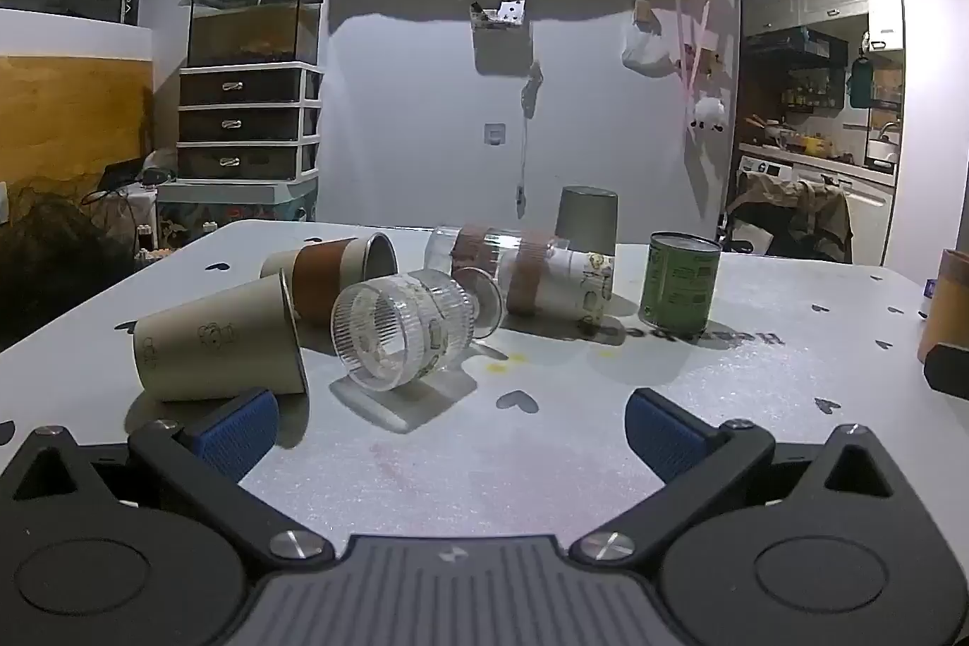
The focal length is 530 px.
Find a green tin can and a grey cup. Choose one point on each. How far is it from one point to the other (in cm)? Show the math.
Green tin can: at (678, 295), depth ≈ 46.4 cm
Grey cup: at (587, 221), depth ≈ 53.1 cm
Offset in the image plane ≈ 10.3 cm
Depth offset = 53.1 − 46.4 = 6.7 cm
Straight-line distance = √(offset in the image plane² + depth offset²) = √(10.3² + 6.7²) = 12.3 cm
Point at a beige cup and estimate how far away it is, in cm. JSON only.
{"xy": [218, 347], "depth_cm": 29.0}
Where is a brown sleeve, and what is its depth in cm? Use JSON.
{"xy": [329, 268], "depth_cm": 41.1}
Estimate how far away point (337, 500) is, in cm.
24.6
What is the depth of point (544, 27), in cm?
125.7
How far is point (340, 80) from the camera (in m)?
1.330
